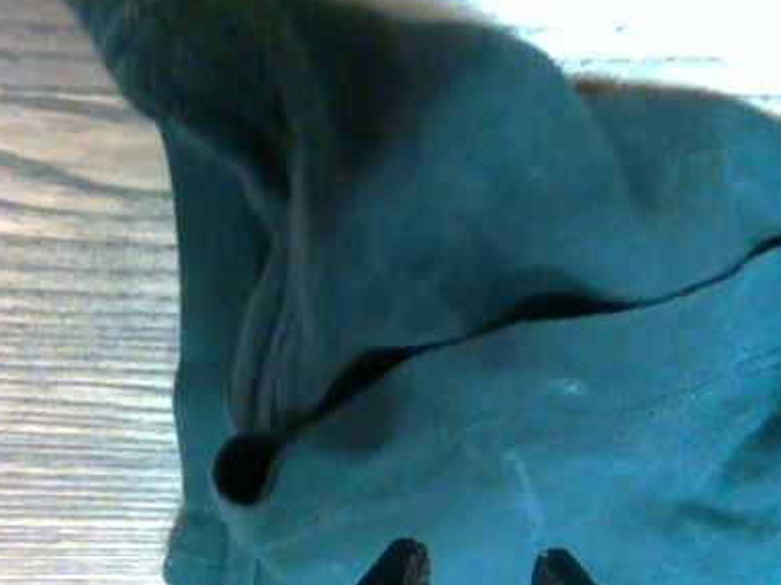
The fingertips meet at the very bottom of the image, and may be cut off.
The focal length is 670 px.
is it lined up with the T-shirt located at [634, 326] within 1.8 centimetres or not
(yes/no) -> No
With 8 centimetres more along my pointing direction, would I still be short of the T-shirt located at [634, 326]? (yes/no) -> No
